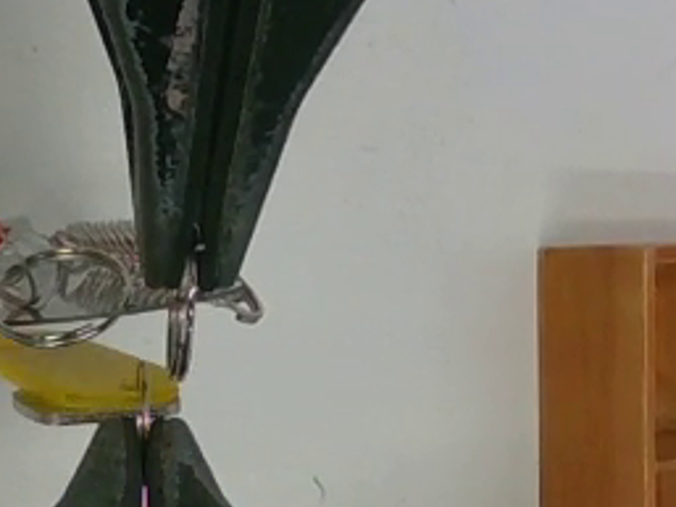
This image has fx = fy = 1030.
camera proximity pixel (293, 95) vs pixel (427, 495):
pixel (293, 95)
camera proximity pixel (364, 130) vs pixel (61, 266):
pixel (61, 266)
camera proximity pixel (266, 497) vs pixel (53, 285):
pixel (53, 285)
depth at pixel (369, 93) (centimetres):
38
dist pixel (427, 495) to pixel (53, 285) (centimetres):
27
